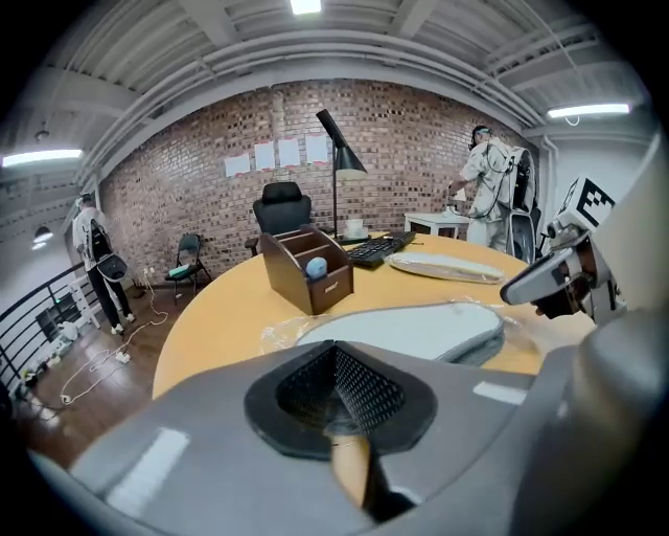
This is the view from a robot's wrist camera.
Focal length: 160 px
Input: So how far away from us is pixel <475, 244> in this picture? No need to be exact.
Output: 53 centimetres.
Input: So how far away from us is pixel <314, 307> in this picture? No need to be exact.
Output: 23 centimetres.
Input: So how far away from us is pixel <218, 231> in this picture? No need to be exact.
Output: 166 centimetres.
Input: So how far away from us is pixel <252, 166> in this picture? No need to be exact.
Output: 142 centimetres.
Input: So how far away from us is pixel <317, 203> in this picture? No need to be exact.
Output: 163 centimetres.
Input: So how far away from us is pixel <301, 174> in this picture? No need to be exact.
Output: 150 centimetres.
